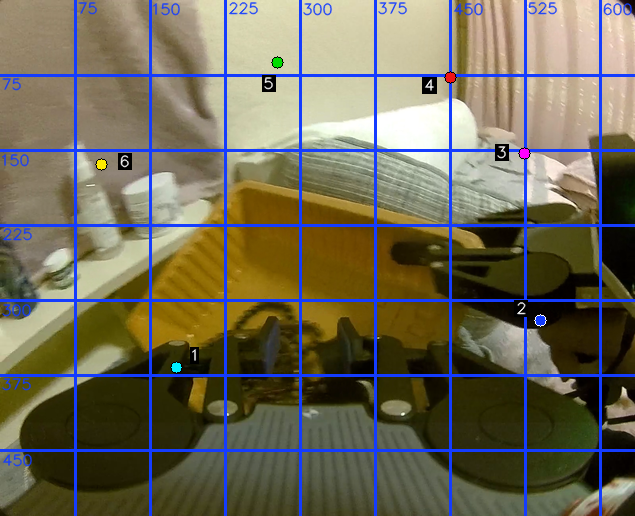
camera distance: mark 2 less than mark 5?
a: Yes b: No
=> a
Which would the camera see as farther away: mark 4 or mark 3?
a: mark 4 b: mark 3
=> a
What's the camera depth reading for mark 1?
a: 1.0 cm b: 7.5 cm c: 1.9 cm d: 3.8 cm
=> b
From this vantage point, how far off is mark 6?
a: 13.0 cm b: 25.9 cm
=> b
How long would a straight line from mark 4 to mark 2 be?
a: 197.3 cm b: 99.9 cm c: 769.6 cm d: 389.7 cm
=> a
